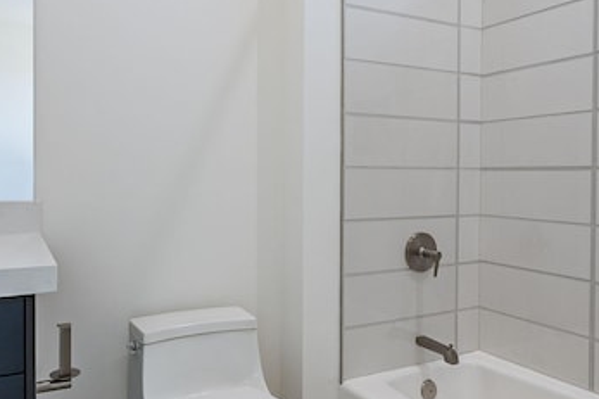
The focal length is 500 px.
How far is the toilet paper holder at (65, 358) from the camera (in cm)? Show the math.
Endpoints: (68, 322), (42, 393)
Real size ≈ 20.6 cm
Size in pixels = √((68 − 42)² + (393 − 322)²) = 76 px
Distance from the camera = focal length × real size ÷ size in pixels = 500 × 20.6 ÷ 76 = 135.5 cm
